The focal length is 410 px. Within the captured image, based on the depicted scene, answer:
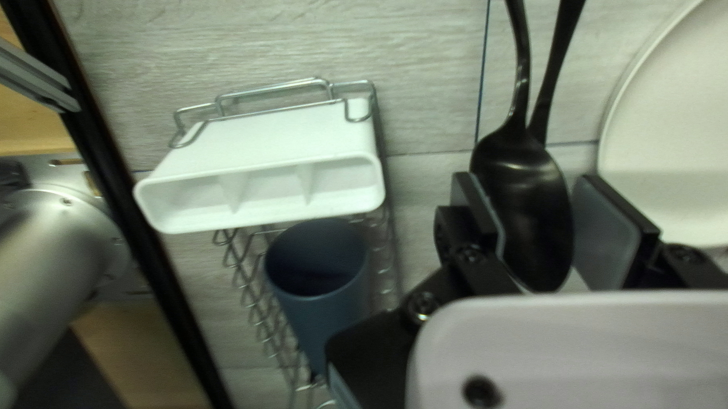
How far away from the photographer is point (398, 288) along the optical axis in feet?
1.486

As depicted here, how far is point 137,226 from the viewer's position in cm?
39.7

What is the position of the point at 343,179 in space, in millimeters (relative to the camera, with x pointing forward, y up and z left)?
(280, 17, 14)

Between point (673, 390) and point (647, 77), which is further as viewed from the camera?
point (647, 77)

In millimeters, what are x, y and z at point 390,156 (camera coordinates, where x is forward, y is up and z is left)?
(359, 42, -23)

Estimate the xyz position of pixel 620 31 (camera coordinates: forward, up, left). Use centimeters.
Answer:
(30.0, 12.6, -18.6)

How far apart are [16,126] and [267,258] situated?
0.239 m

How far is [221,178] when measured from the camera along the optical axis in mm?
259

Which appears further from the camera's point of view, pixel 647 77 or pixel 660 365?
pixel 647 77

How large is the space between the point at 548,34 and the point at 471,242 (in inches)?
9.58

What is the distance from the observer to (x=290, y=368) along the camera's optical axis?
53.6 cm

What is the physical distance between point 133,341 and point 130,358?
37 mm

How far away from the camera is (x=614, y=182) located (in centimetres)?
36.9

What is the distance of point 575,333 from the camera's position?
0.077m

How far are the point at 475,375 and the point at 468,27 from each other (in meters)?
0.281

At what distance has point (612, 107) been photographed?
310mm

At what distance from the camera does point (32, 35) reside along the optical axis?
0.287 meters

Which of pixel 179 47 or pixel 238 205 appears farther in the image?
pixel 179 47

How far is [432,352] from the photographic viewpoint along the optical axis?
0.250 feet

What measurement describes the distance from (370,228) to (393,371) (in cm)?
31.0

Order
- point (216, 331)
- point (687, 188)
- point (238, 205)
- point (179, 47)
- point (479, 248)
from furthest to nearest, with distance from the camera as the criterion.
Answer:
point (216, 331) → point (687, 188) → point (179, 47) → point (238, 205) → point (479, 248)

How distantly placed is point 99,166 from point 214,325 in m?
0.231

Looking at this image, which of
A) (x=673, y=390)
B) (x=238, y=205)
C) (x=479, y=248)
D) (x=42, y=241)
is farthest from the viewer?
(x=42, y=241)
